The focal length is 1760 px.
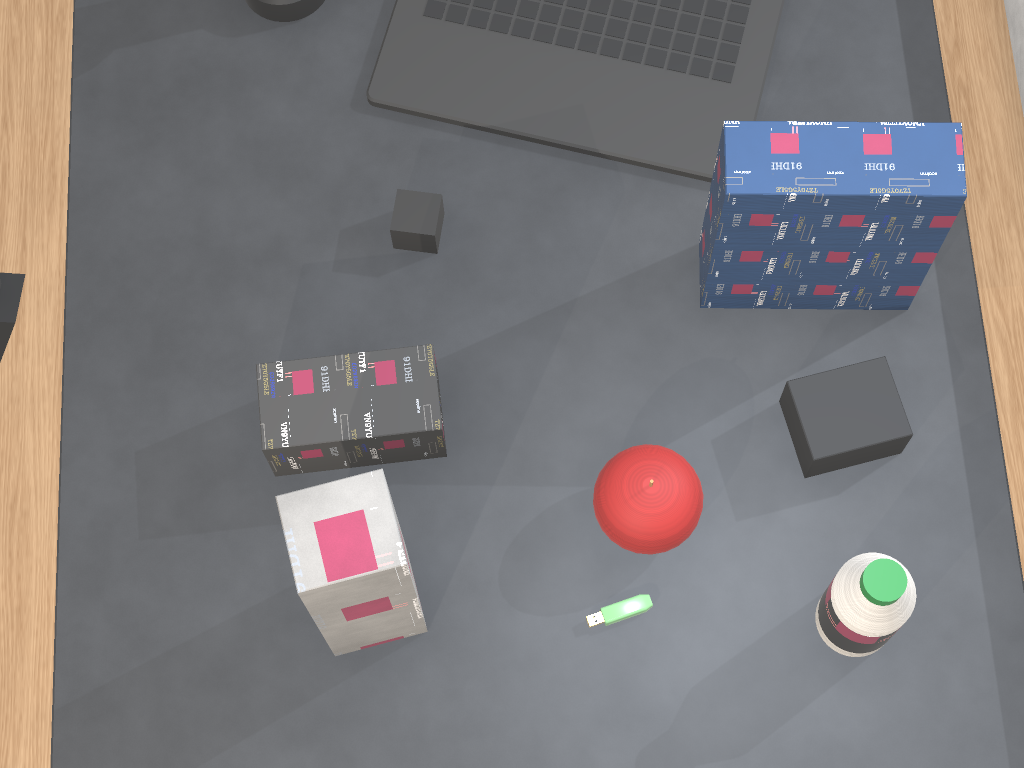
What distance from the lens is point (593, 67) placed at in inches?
57.38

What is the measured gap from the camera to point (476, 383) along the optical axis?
4.527 ft

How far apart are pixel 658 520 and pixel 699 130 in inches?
13.80

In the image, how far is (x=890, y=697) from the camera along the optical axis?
1293mm

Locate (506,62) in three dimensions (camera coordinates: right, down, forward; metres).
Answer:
(-0.005, -0.266, 1.460)

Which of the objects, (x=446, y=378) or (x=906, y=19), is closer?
(x=446, y=378)

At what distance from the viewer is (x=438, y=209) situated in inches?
54.75

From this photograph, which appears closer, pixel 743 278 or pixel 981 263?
pixel 743 278

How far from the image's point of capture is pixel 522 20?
4.830ft

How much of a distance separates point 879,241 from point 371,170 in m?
0.423

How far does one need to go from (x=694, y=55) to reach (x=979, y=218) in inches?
41.55

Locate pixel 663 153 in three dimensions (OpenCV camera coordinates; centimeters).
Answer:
(12.3, -18.7, 143.0)

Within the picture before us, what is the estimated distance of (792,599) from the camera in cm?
131.9

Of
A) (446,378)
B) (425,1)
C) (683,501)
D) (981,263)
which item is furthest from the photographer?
(981,263)

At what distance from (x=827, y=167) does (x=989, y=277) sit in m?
1.237

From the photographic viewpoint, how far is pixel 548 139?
1437mm

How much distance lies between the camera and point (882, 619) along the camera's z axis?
1212 mm
